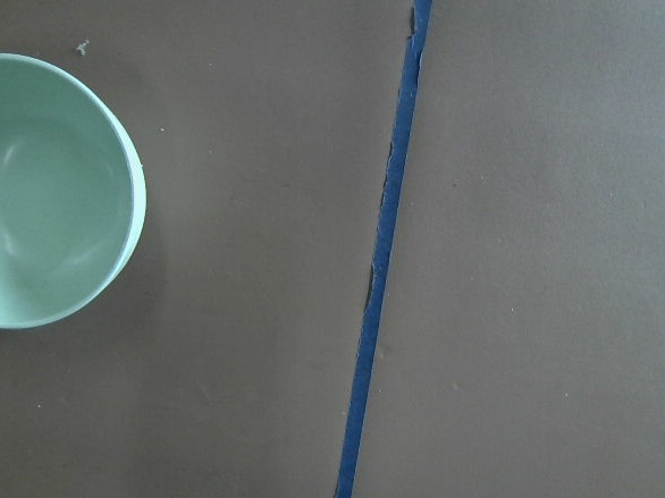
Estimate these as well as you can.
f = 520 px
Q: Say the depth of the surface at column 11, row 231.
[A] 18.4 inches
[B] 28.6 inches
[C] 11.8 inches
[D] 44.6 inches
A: C
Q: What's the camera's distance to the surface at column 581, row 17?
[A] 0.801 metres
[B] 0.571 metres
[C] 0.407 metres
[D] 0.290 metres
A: D
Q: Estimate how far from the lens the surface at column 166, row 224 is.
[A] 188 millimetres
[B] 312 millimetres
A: B
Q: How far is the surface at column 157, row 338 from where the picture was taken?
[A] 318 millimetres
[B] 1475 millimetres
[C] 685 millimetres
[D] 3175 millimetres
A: A
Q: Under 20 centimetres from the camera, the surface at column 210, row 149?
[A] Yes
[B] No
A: B
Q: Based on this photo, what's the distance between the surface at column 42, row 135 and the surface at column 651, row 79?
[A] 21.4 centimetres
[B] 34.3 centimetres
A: B
